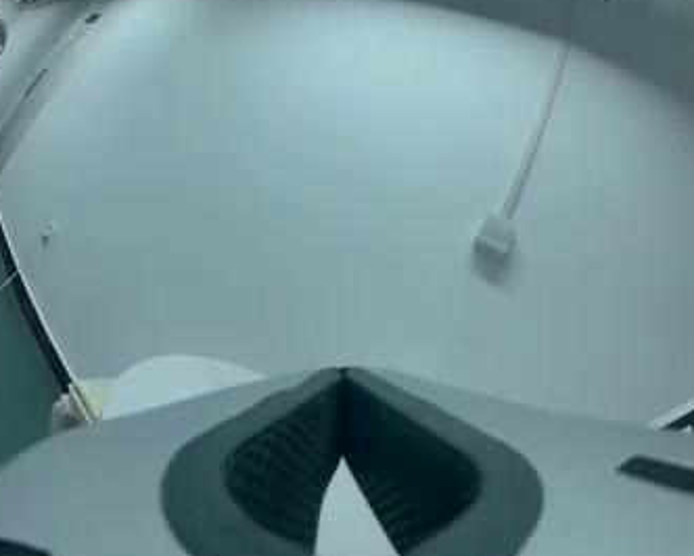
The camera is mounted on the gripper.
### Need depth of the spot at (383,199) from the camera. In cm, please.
About 89.5 cm from the camera.

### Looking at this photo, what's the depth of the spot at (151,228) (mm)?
I'd estimate 1069 mm.

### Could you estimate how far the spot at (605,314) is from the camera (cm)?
Approximately 71.1 cm.

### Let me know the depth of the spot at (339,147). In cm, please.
Somewhere near 95.6 cm.

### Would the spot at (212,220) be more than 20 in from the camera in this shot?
yes

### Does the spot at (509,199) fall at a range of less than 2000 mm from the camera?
yes

